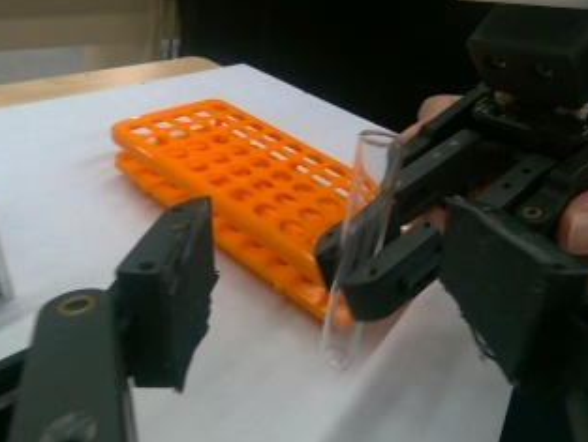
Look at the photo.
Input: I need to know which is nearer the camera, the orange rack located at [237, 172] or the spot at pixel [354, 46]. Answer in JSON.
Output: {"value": "orange rack located at [237, 172]"}
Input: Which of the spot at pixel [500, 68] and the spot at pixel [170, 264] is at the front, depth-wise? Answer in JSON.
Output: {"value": "spot at pixel [170, 264]"}
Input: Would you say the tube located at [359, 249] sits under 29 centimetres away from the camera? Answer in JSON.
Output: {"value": true}
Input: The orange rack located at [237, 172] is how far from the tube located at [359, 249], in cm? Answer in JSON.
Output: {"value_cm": 18.9}
